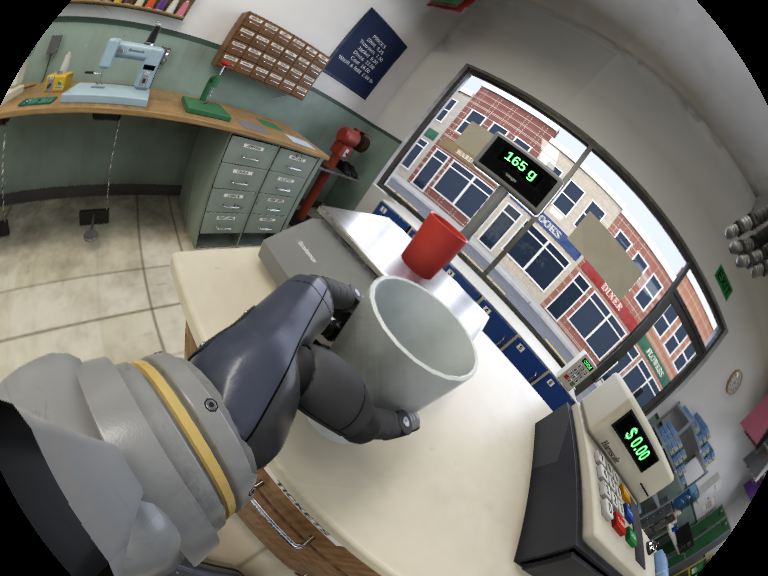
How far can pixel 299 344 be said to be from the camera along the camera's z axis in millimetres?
94

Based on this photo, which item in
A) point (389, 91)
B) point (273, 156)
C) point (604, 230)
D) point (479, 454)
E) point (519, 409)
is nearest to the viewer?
point (479, 454)

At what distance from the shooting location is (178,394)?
4.7cm

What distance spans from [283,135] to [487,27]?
8.828 feet

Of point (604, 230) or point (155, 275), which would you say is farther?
point (604, 230)

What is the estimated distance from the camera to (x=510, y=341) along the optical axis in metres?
1.77

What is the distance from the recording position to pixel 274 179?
1.49 meters

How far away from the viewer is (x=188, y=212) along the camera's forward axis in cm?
142.5

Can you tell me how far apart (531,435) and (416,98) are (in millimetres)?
3035

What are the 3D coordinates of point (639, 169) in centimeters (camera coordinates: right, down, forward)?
(228.0, -105.8, 128.1)

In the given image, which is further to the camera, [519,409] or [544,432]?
[519,409]

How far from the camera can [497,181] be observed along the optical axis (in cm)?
45.8

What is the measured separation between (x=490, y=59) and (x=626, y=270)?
250.1 cm

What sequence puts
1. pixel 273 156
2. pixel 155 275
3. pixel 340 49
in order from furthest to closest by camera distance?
pixel 340 49 → pixel 273 156 → pixel 155 275

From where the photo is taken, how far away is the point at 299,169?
5.125ft

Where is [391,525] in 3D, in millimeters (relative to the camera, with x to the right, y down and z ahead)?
(8, 241, 181)

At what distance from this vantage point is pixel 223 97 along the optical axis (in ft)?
4.21

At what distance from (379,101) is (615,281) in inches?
119.68

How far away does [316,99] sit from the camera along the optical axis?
1872 mm

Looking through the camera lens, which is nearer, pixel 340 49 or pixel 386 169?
pixel 340 49

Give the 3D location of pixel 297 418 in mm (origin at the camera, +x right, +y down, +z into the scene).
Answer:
(-88, 133, 228)

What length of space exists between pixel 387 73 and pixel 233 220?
7.175ft

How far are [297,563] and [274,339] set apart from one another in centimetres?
77.5
